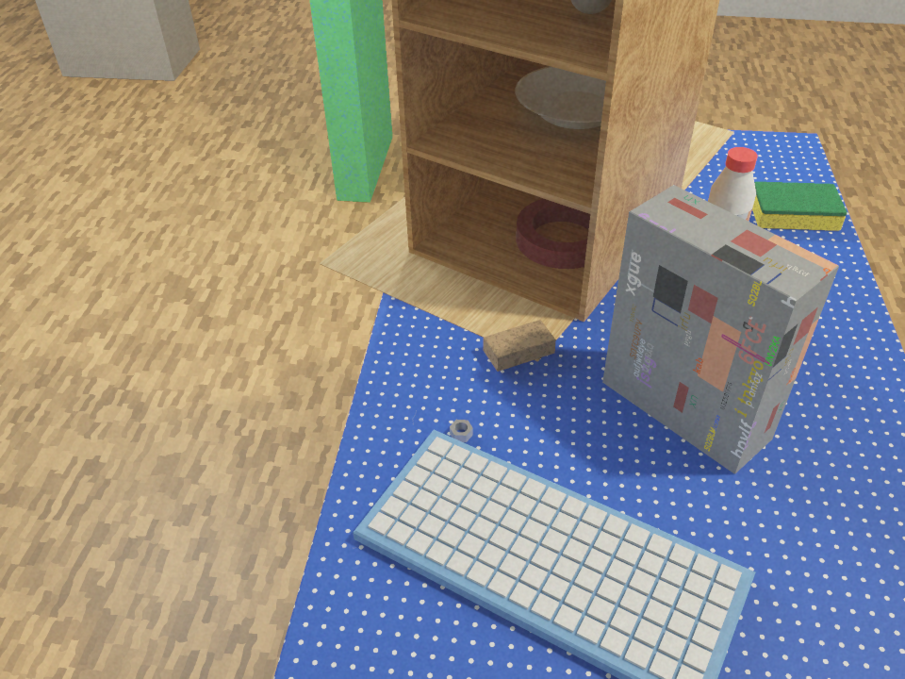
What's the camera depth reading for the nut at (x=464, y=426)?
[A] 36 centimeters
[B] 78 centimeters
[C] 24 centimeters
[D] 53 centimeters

B

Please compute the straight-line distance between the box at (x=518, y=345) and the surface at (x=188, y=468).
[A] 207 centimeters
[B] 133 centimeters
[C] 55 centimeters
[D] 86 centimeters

B

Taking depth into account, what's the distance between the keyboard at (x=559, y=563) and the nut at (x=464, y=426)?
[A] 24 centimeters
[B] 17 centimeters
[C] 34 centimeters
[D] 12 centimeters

B

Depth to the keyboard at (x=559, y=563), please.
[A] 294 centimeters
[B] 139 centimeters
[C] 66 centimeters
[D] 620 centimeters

C

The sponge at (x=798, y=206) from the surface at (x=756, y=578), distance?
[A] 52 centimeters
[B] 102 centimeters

A

